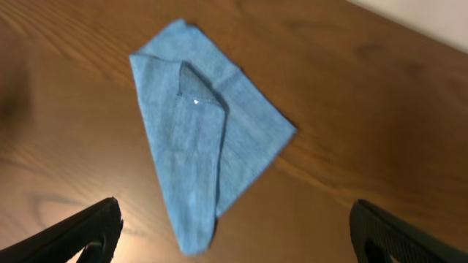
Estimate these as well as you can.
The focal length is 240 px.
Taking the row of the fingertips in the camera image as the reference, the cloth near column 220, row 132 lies above it.
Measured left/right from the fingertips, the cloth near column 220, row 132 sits 0.020 m to the left.
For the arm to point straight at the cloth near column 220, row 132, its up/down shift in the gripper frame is 0.090 m down.
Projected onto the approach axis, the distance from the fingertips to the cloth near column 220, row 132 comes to 0.274 m.
